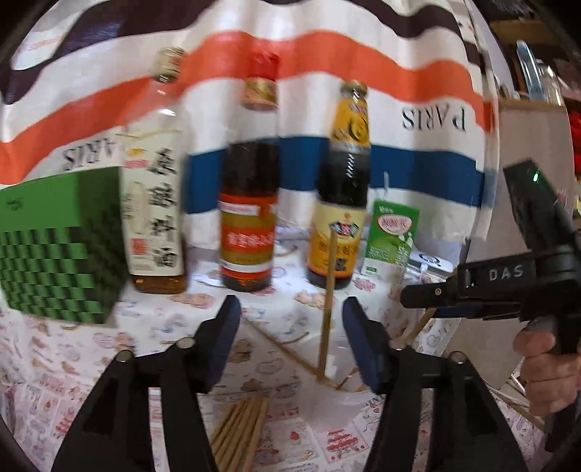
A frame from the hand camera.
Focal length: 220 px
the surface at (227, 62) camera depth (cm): 17.0
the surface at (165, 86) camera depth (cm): 15.0
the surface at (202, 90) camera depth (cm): 17.5
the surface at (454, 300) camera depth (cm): 11.8
